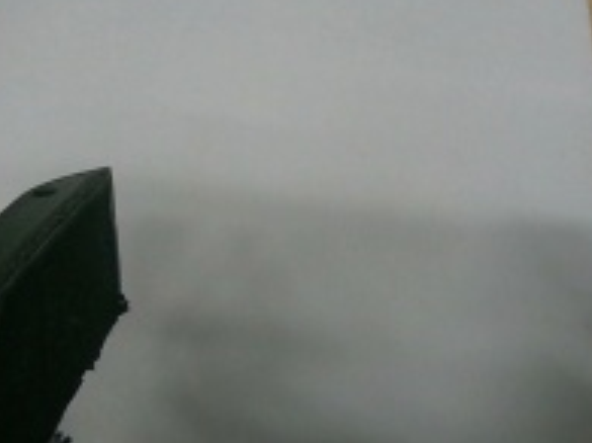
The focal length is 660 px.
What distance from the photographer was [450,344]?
0.116 m

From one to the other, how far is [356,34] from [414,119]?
2.9 cm

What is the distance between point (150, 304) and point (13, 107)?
0.059 meters

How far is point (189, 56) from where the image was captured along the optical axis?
153mm

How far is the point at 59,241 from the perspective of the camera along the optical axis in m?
0.079

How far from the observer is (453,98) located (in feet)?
0.477

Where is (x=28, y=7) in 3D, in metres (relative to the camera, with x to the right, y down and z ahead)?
(-0.066, -0.053, 0.162)

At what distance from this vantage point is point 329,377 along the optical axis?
0.113m

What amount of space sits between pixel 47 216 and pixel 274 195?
5.8 cm

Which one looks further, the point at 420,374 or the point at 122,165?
the point at 122,165

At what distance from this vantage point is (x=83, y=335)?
0.087 metres

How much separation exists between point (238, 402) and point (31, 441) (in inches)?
1.67

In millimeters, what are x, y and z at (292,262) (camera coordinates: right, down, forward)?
(0, 8, 125)

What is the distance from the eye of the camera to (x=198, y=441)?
0.355ft

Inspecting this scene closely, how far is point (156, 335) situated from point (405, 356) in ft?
0.142

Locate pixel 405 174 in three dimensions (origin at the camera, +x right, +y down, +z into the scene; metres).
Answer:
(0.022, -0.010, 0.135)

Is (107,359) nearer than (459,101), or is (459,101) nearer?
(107,359)

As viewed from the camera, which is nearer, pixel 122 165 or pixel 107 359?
pixel 107 359

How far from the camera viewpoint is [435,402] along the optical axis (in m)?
0.111

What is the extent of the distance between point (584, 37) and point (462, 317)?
0.267 ft

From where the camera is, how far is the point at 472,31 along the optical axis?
0.513ft
